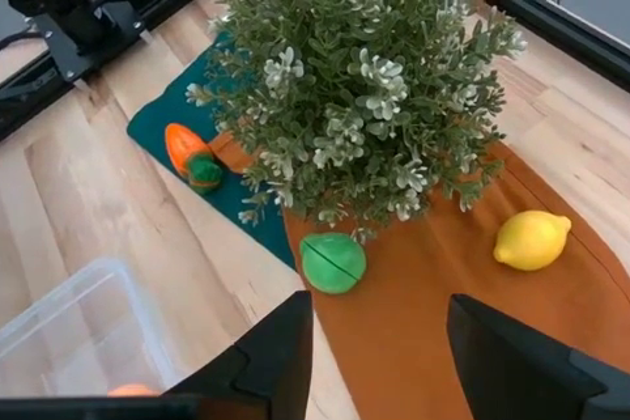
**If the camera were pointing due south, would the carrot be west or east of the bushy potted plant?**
east

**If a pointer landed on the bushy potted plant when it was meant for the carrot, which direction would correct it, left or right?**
left

